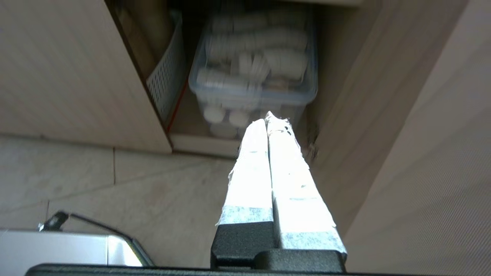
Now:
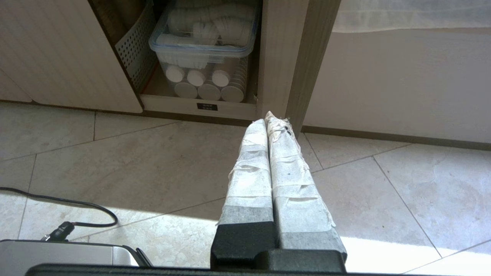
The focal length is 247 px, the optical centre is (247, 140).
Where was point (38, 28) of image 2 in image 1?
[54, 69]
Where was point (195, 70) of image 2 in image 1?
[239, 110]
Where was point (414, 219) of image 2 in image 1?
out of view
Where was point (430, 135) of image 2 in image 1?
out of view
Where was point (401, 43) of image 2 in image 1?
out of view
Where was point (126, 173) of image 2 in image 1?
[156, 229]
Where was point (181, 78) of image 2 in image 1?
[221, 119]
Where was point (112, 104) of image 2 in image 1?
[136, 143]
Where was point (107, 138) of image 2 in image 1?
[130, 182]
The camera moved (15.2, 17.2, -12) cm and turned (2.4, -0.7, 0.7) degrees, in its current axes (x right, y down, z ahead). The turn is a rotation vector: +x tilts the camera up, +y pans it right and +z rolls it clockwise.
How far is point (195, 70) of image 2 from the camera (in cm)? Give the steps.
Same point in image 1: (239, 110)
Lens distortion: small
With the camera's turn undone = (239, 110) rotated by (-2.4, 0.7, -0.7) degrees = (242, 121)
Disparity in y = 121 - 70 = 51 px
Pixels from centre = 121 - 140 = -19 px
Depth = (focal length · move down - pixels from centre · move ahead) / disparity = (247 · 17.2 - (-19) · (-12)) / 51 = (4248.4 - 228) / 51 = 4020.4 / 51 = 78.8 cm
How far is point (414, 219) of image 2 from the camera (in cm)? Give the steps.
Same point in image 1: out of view, so can't triangulate
Estimated depth ≈ 73.0 cm
